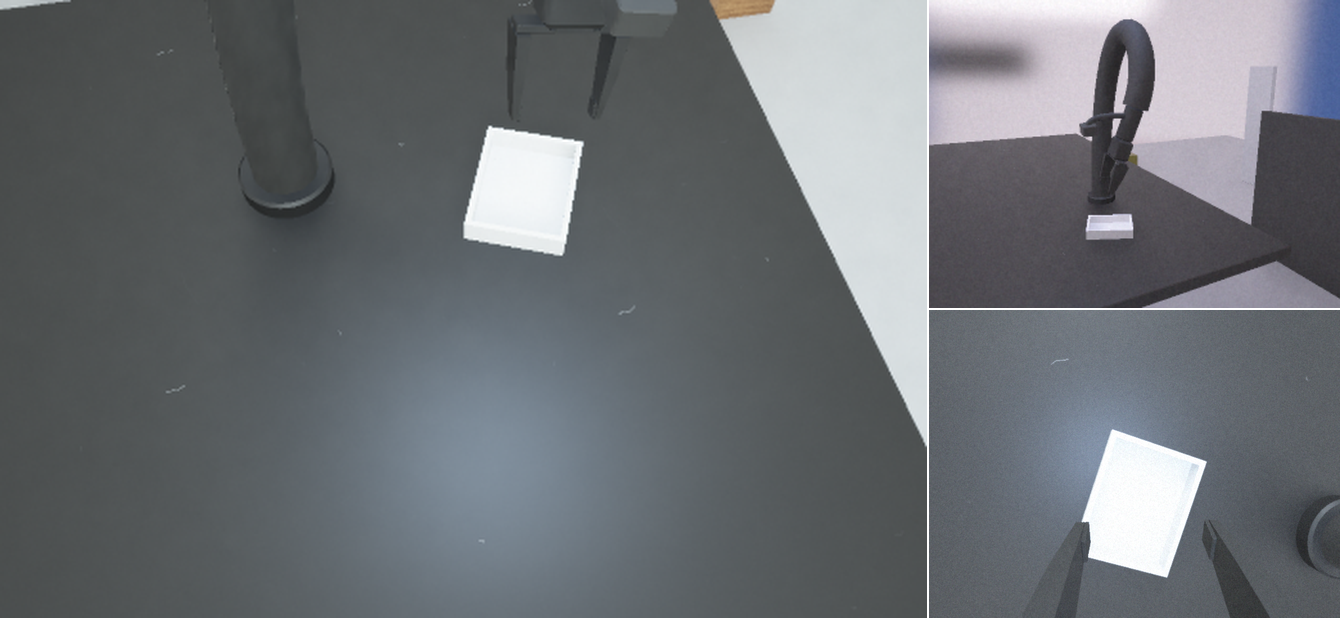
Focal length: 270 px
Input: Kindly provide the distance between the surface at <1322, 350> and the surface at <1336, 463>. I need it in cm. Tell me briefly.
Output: The distance is about 12.5 centimeters.
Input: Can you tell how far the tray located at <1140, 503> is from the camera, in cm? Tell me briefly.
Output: Depth: 27.0 centimeters.
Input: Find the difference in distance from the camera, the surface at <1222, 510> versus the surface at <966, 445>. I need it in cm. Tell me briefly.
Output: 4.1 centimeters, approximately.
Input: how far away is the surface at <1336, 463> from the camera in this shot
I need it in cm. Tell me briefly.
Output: Somewhere near 30.1 centimeters.
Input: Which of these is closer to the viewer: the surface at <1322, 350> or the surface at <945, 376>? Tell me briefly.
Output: That's the surface at <945, 376>.
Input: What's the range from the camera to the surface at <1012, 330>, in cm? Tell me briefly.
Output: 24.2 centimeters.
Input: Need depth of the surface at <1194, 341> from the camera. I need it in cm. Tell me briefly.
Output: Estimated at 26.6 centimeters.
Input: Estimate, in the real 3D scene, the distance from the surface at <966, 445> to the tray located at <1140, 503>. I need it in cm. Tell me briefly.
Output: The distance is about 17.0 centimeters.
